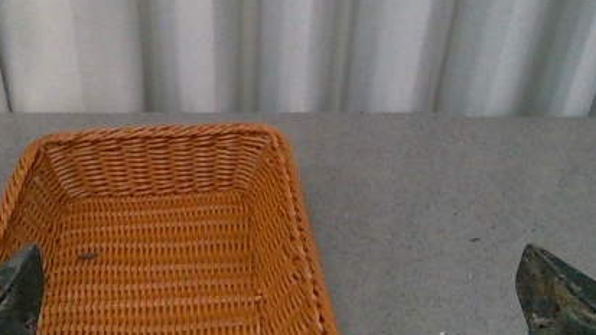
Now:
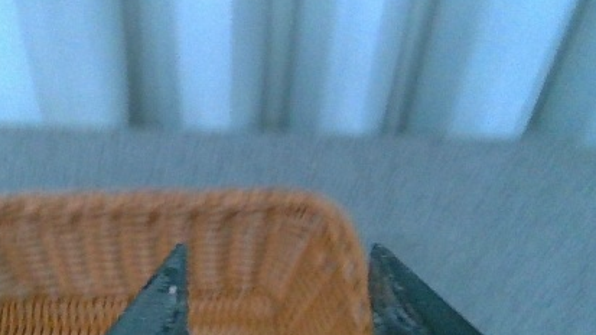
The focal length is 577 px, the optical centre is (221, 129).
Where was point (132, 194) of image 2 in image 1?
[154, 127]
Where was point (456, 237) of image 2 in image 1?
[363, 164]
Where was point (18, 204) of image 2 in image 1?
[84, 132]
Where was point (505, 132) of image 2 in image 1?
[405, 106]
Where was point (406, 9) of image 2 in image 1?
[328, 22]
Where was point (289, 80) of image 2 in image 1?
[255, 76]
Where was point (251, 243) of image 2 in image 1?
[227, 157]
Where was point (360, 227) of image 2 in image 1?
[300, 160]
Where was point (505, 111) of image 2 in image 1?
[403, 91]
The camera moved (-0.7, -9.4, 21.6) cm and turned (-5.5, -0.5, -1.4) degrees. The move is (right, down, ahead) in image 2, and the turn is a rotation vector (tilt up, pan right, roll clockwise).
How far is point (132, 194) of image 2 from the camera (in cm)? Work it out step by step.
Same point in image 1: (154, 127)
Lens distortion: small
Without the rotation = (154, 127) rotated by (5.5, 0.5, 1.4) degrees = (160, 70)
Disparity in y = 70 − 194 = -124 px
Pixels from centre = 70 − 129 = -59 px
Depth = (focal length × move down − pixels from centre × move ahead) / disparity = (577 × (-9.4) − (-59) × 21.6) / (-124) = (-5423.8 − (-1274.4)) / (-124) = -4149.4 / (-124) = 33.5 cm
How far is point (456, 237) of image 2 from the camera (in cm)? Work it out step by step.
Same point in image 1: (363, 164)
Lens distortion: small
Without the rotation = (363, 164) rotated by (5.5, 0.5, 1.4) degrees = (368, 112)
Disparity in y = 112 − 237 = -125 px
Pixels from centre = 112 − 129 = -17 px
Depth = (focal length × move down − pixels from centre × move ahead) / disparity = (577 × (-9.4) − (-17) × 21.6) / (-125) = (-5423.8 − (-367.2)) / (-125) = -5056.6 / (-125) = 40.5 cm
